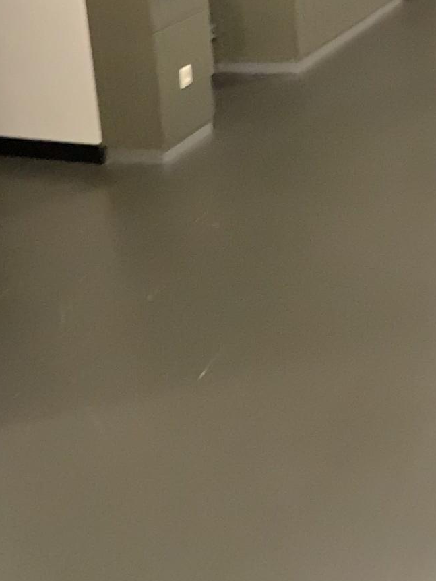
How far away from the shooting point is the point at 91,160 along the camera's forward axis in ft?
15.4

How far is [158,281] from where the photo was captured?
357cm

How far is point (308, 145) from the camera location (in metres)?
4.75

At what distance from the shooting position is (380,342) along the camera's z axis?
3070 millimetres

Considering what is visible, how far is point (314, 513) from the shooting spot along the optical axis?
93.6 inches

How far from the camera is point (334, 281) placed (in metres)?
3.46

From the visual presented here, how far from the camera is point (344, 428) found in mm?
2677

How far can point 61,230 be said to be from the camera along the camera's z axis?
4.04m

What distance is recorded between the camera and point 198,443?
8.76 ft
